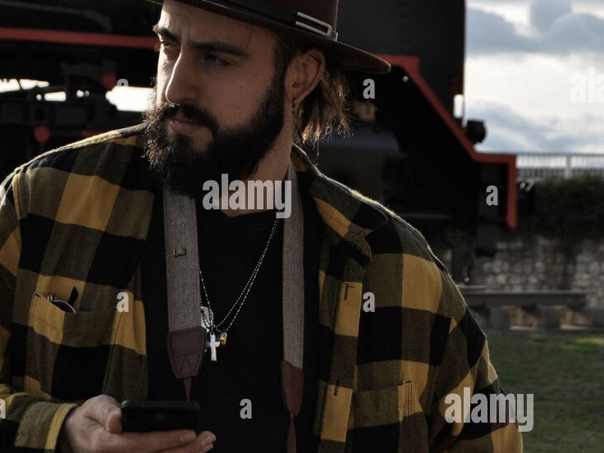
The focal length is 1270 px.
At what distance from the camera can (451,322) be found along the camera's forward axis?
2.55m

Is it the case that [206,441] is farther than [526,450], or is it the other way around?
[526,450]

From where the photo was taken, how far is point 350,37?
12514 mm

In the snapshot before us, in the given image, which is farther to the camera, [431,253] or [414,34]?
[414,34]

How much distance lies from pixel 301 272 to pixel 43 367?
522 mm

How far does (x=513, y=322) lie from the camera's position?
13612 mm

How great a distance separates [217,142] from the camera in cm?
240

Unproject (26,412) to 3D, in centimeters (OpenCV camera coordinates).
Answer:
(-47, 32, 214)

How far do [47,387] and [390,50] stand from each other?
10.9m

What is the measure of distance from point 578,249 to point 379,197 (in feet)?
35.0

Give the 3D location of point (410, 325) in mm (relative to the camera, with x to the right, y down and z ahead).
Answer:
(211, 192, 2475)

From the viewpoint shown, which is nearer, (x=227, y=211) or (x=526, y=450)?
(x=227, y=211)

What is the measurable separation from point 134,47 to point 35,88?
952 millimetres

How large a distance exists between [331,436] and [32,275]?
2.04 ft

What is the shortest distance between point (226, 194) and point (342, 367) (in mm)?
399

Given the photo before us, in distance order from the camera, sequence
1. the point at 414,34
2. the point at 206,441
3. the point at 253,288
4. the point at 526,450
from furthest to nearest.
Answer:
the point at 414,34, the point at 526,450, the point at 253,288, the point at 206,441

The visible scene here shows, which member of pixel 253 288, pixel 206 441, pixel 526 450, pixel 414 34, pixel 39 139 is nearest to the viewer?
pixel 206 441

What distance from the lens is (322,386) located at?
237cm

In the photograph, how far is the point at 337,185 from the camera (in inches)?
101

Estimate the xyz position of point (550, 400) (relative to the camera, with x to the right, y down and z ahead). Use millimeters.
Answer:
(1737, 1216, 8959)

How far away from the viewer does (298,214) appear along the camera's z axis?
2528 mm

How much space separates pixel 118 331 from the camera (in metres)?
2.25

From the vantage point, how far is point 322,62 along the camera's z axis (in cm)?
271
